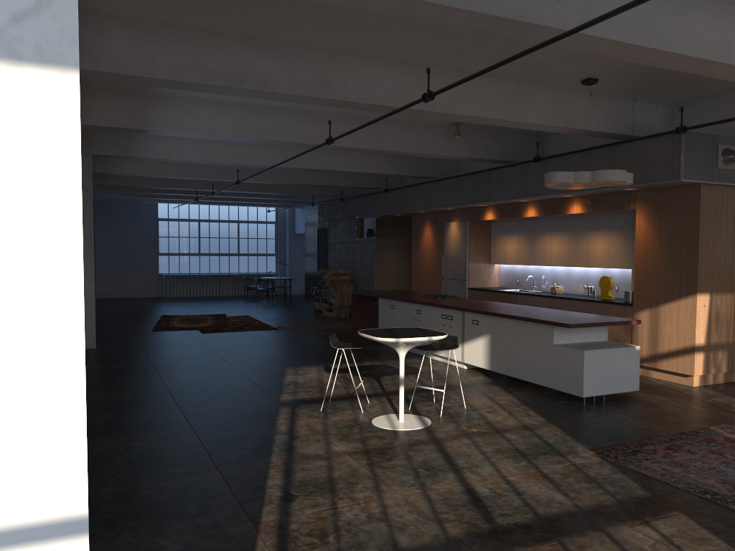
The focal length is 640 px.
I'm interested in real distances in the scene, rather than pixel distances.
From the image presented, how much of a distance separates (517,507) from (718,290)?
5.64 meters

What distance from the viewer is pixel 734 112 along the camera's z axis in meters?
8.49

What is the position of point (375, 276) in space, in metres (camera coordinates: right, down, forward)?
(-0.49, -0.33, 16.46)

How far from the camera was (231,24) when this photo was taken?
20.1 feet

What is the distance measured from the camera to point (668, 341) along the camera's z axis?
8.83 meters

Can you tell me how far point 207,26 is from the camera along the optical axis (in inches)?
244

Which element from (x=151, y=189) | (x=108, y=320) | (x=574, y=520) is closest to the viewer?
(x=574, y=520)

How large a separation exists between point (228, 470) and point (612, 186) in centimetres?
588

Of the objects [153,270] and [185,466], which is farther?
[153,270]

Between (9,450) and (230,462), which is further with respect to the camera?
(230,462)

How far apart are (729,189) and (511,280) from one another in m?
5.31

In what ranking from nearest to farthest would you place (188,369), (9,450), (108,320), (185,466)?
(9,450)
(185,466)
(188,369)
(108,320)

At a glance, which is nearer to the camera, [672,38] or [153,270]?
[672,38]

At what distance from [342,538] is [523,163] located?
27.0 feet

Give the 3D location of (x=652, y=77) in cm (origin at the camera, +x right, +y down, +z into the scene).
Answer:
(319, -263, 786)

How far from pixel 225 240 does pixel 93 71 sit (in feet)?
64.6

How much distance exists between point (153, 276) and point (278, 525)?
21737 mm

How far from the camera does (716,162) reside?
27.2 ft

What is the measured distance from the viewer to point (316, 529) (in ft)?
13.4

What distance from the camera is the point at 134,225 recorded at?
2369 centimetres

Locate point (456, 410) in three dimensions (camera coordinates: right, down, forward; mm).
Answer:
(695, 1369, 7165)

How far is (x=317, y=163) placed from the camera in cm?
1305

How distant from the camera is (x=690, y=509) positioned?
14.6 feet
